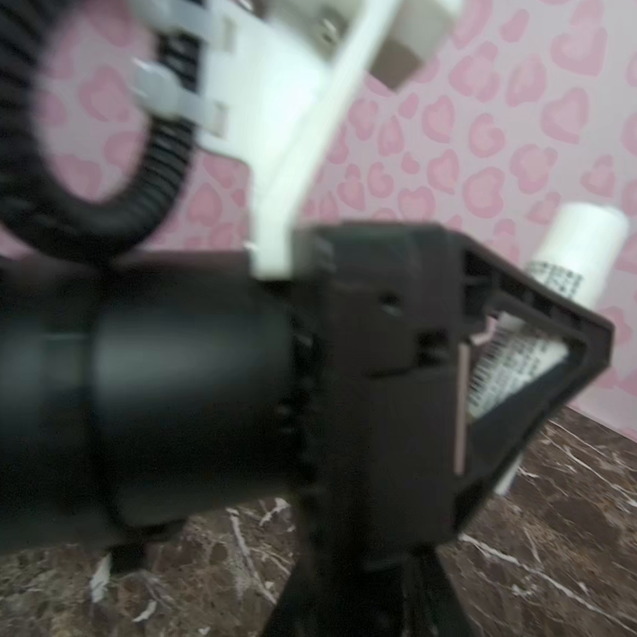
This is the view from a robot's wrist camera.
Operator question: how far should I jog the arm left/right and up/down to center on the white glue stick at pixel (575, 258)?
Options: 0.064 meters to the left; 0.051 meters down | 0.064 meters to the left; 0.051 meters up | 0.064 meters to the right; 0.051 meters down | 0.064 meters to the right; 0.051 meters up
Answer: 0.064 meters to the right; 0.051 meters up
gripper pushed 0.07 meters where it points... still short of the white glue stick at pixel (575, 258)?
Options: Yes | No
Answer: No
